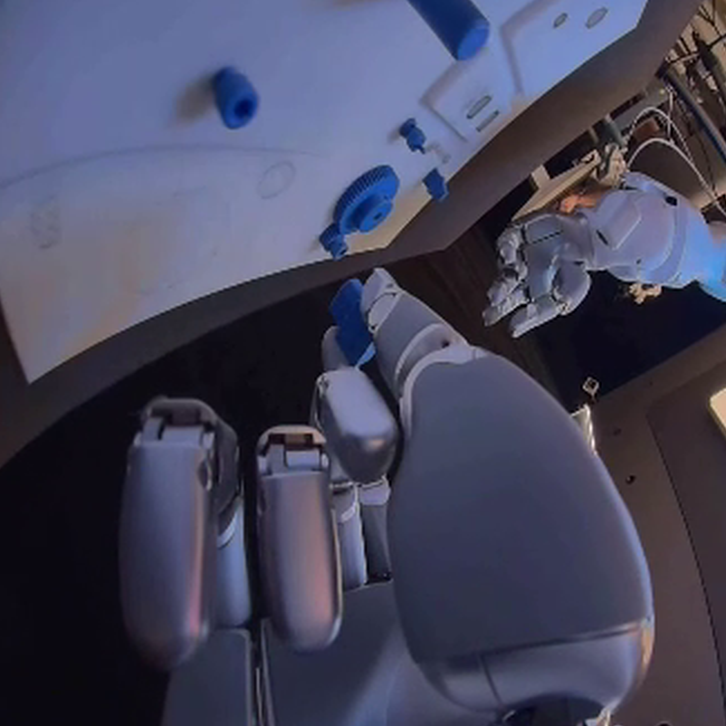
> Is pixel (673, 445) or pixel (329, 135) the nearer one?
pixel (329, 135)
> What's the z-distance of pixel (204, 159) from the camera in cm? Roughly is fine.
approx. 11 cm
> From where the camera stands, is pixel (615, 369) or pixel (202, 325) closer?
pixel (202, 325)
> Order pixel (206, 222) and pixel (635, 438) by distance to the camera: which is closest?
pixel (206, 222)
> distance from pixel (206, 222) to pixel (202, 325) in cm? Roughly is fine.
approx. 12 cm
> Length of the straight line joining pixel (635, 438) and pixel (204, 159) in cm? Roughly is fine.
approx. 269 cm
